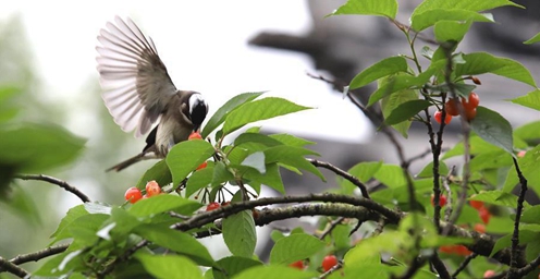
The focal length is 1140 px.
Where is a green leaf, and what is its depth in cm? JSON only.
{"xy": [259, 112], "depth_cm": 82.2}
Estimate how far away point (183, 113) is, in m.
1.21
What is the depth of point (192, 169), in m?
0.82
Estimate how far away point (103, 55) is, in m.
1.23
